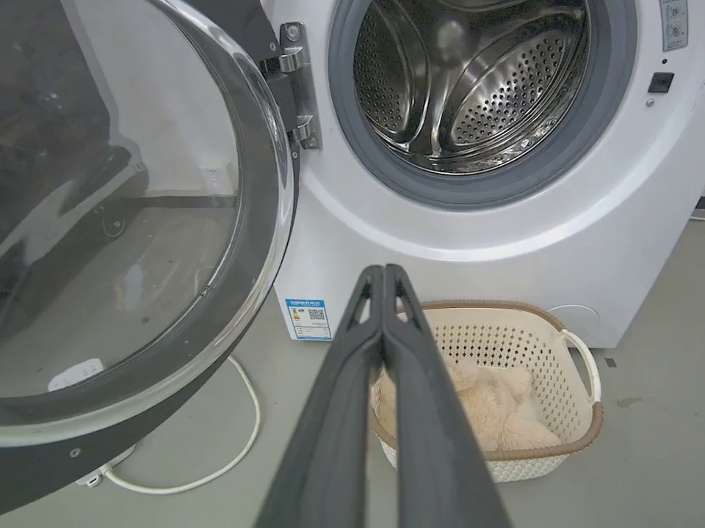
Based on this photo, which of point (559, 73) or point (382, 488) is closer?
point (382, 488)

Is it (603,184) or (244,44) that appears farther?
(603,184)

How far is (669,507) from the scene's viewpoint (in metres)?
0.44

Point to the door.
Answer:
(73,221)

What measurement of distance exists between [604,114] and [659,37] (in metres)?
0.09

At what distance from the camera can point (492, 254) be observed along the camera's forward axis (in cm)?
51.8

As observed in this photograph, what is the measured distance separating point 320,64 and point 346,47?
0.04 meters

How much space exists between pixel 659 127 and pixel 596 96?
0.09 metres

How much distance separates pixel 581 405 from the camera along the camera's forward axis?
1.462 feet

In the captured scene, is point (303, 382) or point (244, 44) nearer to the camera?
point (244, 44)

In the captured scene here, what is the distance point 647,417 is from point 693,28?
1.855ft

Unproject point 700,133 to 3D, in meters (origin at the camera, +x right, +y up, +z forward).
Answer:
(0.399, 0.151, 0.355)

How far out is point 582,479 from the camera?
1.601 feet

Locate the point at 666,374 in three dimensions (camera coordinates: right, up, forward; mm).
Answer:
(569, -204, 586)

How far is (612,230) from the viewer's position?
454 mm

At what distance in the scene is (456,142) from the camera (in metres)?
0.80

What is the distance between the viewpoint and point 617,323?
1.854 feet

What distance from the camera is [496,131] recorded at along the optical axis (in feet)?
2.42
